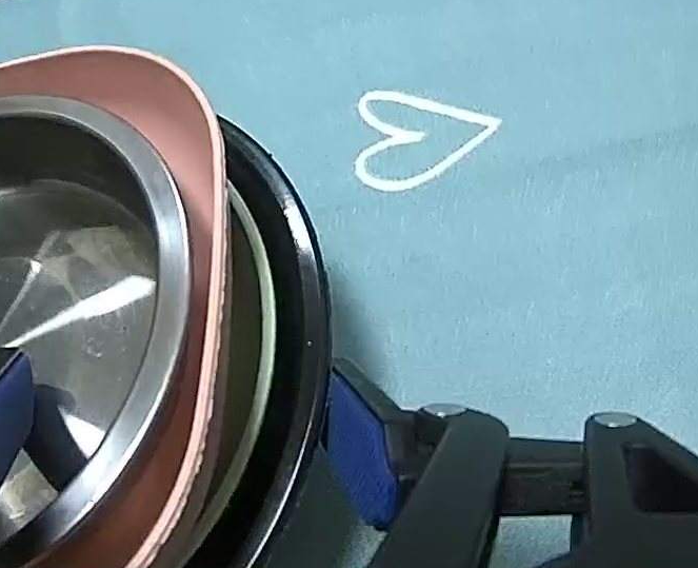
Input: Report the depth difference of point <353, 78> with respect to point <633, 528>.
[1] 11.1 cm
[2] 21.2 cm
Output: [2] 21.2 cm
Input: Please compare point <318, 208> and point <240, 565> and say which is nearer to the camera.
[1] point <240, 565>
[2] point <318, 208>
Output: [1] point <240, 565>
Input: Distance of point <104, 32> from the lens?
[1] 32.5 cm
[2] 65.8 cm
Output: [1] 32.5 cm
